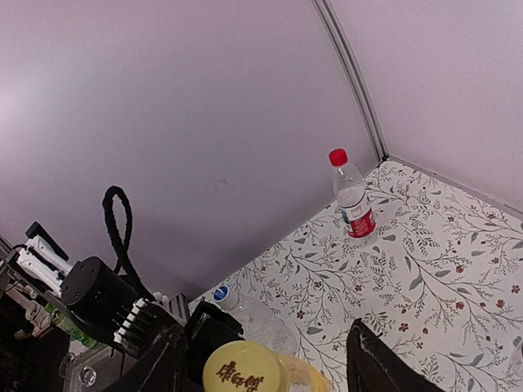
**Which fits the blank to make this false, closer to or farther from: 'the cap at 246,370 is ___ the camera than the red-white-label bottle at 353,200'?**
farther from

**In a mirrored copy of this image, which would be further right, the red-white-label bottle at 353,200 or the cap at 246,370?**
the cap

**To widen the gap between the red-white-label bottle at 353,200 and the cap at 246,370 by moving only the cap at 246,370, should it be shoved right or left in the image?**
left

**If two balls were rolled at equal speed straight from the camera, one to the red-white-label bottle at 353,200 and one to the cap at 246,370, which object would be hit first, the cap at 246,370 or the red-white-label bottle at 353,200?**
the cap

